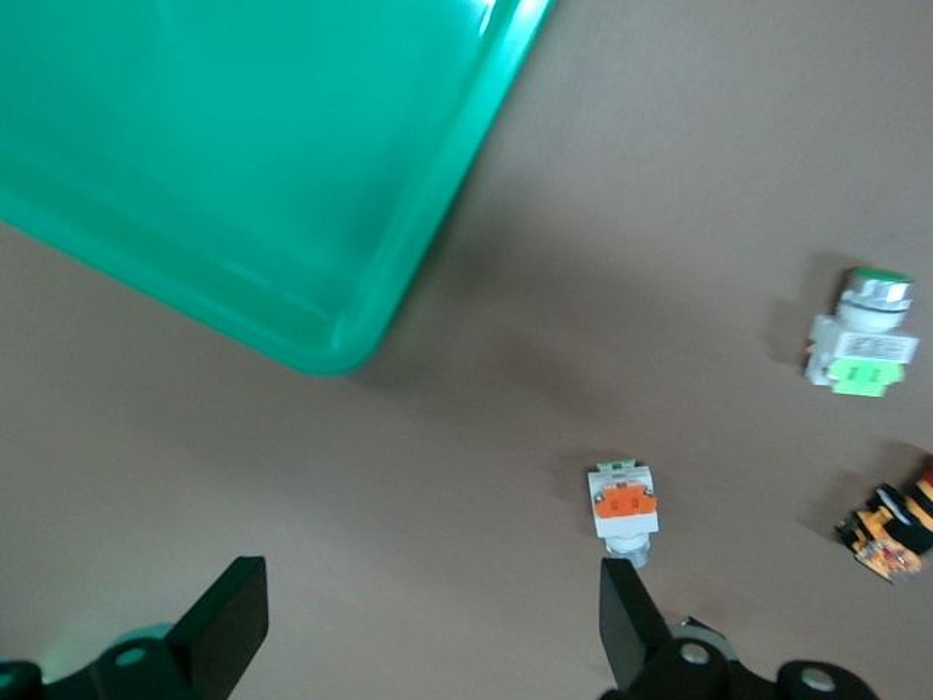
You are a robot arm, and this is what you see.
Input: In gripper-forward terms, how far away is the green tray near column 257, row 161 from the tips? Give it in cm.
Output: About 15.0 centimetres
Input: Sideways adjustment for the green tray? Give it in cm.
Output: Left: 10.4 centimetres
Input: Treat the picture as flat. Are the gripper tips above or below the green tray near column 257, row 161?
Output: Below
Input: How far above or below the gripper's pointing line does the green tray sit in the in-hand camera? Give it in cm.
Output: Up: 15.4 centimetres
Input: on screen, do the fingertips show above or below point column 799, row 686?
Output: Above
